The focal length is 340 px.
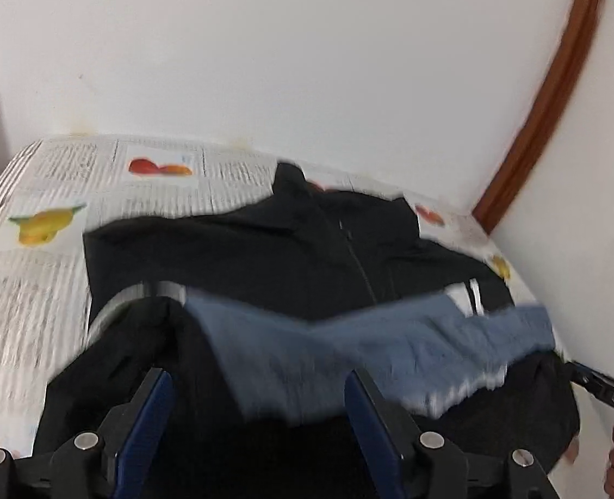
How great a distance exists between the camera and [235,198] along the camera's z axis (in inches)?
15.92

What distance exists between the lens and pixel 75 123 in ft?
1.25

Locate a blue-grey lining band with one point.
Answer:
[346,351]

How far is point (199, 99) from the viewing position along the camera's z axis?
439 mm

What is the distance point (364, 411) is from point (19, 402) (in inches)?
8.32

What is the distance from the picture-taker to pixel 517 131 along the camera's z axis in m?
0.62

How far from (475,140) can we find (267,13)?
0.47 meters

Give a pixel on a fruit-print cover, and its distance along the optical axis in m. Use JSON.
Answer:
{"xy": [8, 302], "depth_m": 0.181}

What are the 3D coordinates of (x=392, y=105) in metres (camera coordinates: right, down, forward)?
(0.151, -0.246, 0.522)

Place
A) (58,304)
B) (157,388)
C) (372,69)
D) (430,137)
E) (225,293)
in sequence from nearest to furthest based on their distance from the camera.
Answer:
1. (157,388)
2. (58,304)
3. (225,293)
4. (372,69)
5. (430,137)

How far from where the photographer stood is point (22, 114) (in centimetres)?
32.9

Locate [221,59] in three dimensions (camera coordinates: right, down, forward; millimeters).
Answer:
(-110, -271, 406)

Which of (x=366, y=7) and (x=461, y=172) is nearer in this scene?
(x=366, y=7)

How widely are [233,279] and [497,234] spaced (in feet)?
2.36

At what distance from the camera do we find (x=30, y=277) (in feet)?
0.68

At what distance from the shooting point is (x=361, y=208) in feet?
1.49

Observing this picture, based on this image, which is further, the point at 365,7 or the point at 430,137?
the point at 430,137

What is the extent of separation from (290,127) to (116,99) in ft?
0.90

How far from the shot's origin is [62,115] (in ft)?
1.19

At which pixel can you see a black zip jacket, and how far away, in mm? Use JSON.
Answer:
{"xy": [264, 248], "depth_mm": 332}
